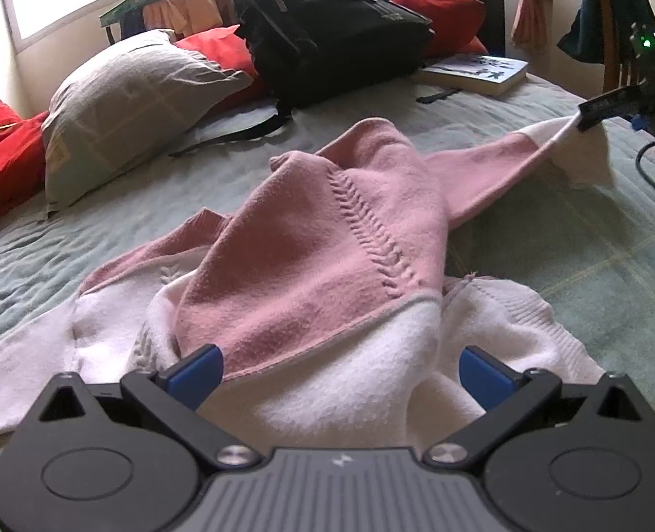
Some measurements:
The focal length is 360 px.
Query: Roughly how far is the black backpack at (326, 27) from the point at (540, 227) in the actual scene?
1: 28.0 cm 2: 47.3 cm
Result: 2: 47.3 cm
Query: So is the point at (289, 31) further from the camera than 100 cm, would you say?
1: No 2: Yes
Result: 1: No
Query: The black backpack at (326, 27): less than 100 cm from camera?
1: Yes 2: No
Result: 1: Yes
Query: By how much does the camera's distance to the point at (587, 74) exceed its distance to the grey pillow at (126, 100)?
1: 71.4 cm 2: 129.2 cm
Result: 1: 71.4 cm
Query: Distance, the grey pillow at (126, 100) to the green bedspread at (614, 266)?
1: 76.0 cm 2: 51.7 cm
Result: 1: 76.0 cm
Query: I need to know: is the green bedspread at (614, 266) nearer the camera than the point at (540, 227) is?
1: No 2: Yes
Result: 2: Yes
